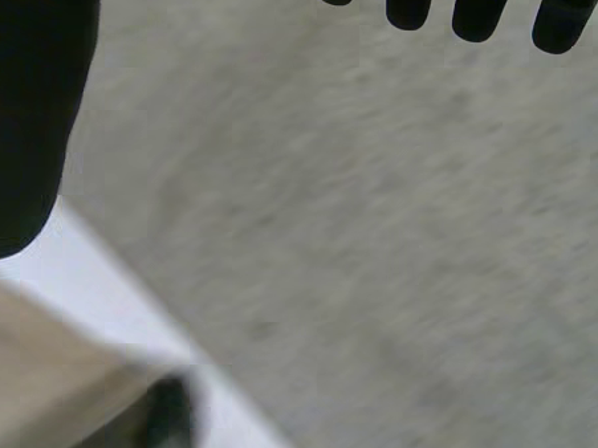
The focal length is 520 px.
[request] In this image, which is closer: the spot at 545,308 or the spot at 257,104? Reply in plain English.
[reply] The spot at 545,308 is closer to the camera.
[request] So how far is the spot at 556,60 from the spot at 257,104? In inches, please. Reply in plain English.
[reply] About 12.6 inches.
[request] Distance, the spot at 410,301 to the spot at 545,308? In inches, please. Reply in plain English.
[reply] My estimate is 5.3 inches.
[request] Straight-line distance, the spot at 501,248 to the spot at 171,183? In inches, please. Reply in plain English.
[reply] Looks like 14.8 inches.
